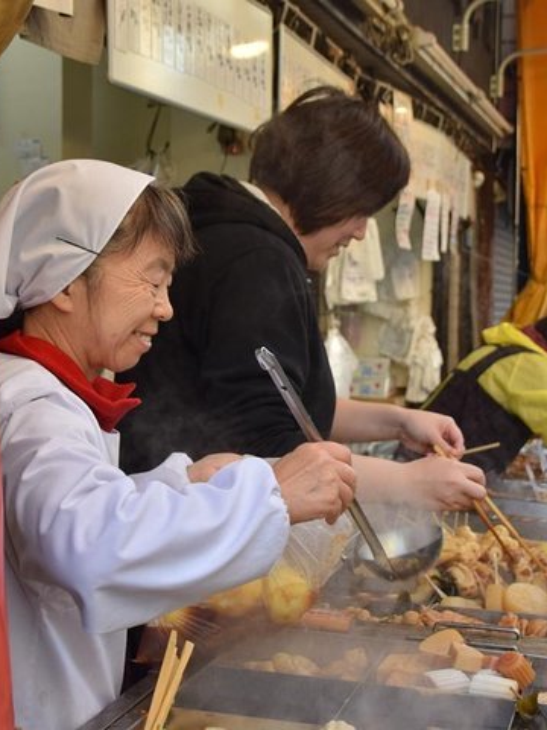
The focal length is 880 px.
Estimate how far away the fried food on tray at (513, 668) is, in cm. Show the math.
Edge pixels: (497, 656), (533, 682)
True size ~ 10.1 cm
Size in pixels = sqrt((533 - 497)**2 + (682 - 656)**2) = 44 px
Distance = focal length * true size / size in pixels = 880 * 10.1 / 44 = 202.0 cm
